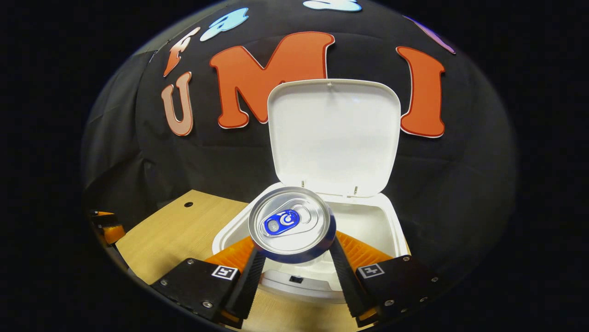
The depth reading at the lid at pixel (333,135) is 18.8 centimeters.
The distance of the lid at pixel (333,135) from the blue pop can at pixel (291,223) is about 14.2 centimeters.
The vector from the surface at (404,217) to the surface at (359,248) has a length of 52.8 centimeters.
